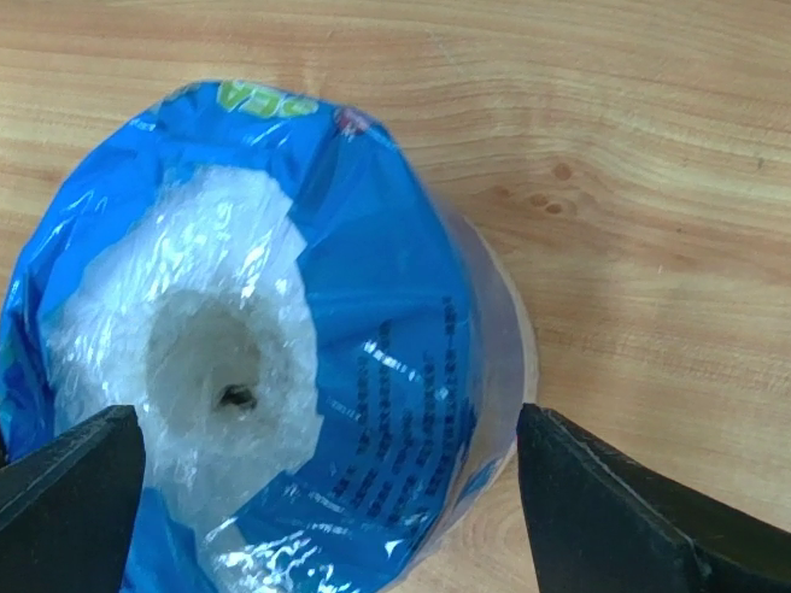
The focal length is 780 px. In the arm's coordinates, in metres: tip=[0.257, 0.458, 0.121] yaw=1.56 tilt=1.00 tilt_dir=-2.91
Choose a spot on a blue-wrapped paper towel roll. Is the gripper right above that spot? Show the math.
Blue-wrapped paper towel roll: pixel (256, 295)
Going straight down, the gripper lands at: (325, 429)
Error right in the image ≈ -0.007 m
Error up in the image ≈ 0.024 m
Image right, in the arm's axes = (cos(yaw), sin(yaw)) = (cos(1.56), sin(1.56)) = (0.011, 1.000)
Image up, in the arm's axes = (-sin(yaw), cos(yaw)) = (-1.000, 0.011)
Move = error right * image right + error up * image up = -0.007 * (0.011, 1.000) + 0.024 * (-1.000, 0.011) = (-0.024, -0.007) m
New position = tip + move = (0.257, 0.458) + (-0.024, -0.007) = (0.233, 0.451) m
Distance to move = sqrt((-0.024)^2 + (-0.007)^2) = 0.025 m
Lined up (within 0.02 m)? 0.025 >= 0.02, so no
